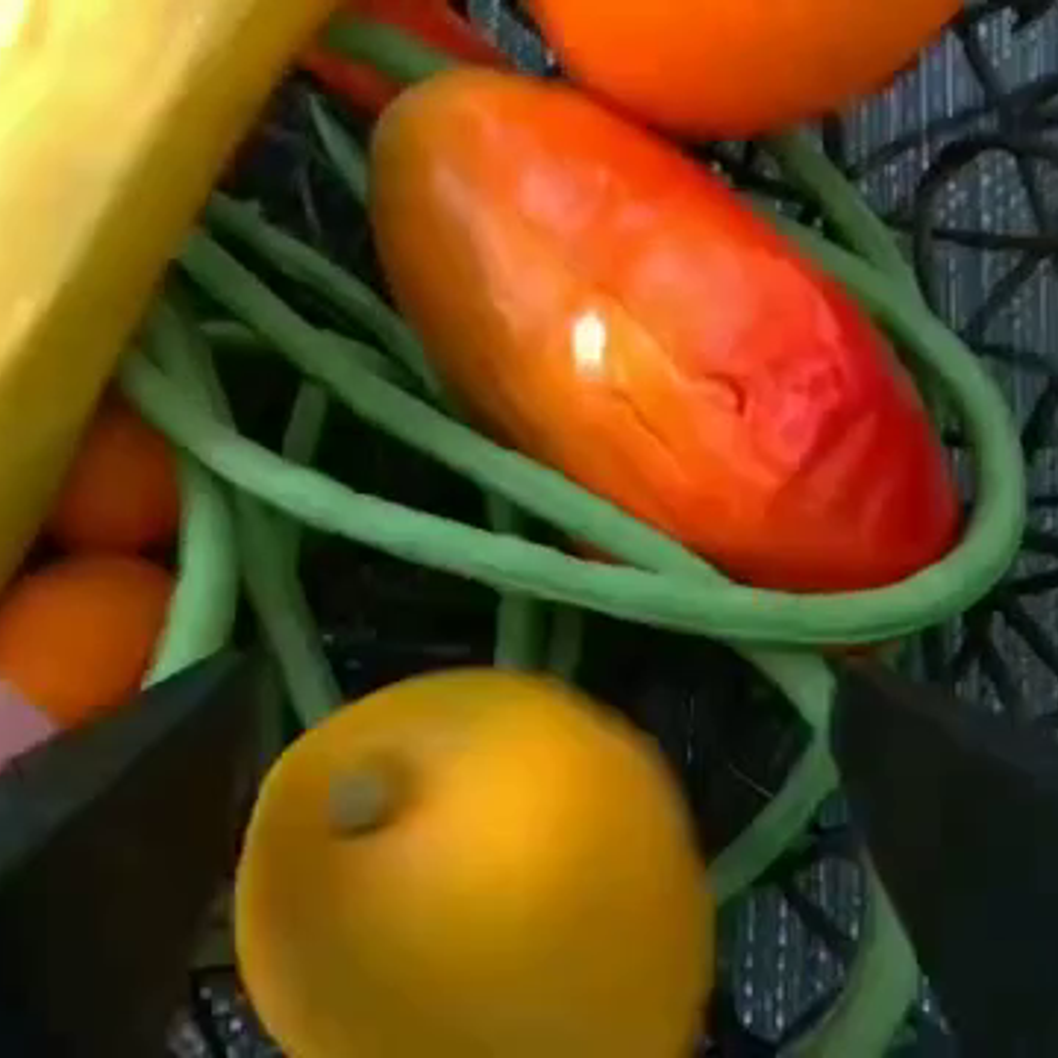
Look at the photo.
The estimated distance from the orange fruit near [474, 900] to the small orange near [121, 509] is 8 cm.
Comparing the orange fruit near [474, 900] and the small orange near [121, 509], the smaller distance from the camera belongs to the orange fruit.
